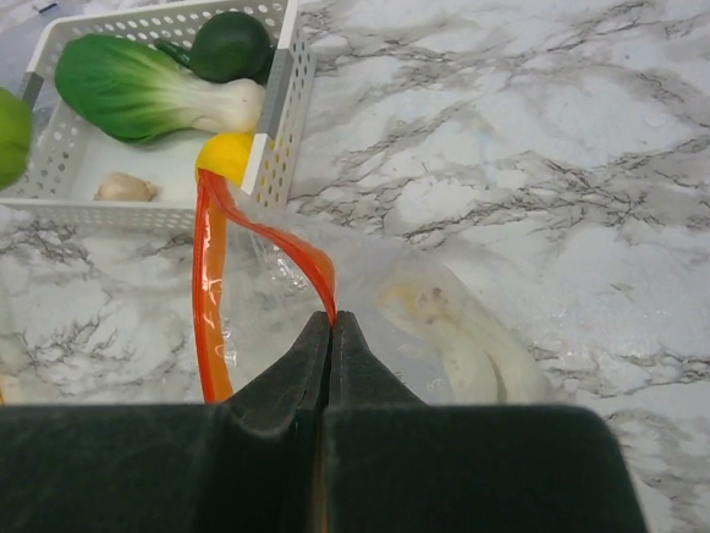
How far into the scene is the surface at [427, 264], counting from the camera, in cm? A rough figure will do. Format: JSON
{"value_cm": 39}
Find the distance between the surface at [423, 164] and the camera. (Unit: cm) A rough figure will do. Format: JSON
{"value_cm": 41}
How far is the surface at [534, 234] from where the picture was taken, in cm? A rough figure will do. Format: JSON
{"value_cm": 37}
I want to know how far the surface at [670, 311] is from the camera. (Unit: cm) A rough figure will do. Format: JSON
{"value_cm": 33}
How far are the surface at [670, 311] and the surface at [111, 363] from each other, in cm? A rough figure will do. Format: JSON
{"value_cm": 47}
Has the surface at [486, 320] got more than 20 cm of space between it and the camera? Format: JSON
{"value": true}
